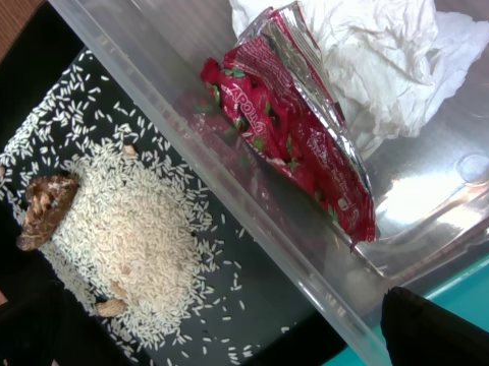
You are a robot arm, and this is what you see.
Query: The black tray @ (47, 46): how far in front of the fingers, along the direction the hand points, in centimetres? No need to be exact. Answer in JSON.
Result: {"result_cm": 17}
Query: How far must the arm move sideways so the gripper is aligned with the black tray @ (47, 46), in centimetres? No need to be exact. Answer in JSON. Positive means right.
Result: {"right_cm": -12}
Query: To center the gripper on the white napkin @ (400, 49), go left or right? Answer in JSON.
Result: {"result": "right"}
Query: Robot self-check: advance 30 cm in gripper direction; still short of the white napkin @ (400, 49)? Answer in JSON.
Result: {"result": false}
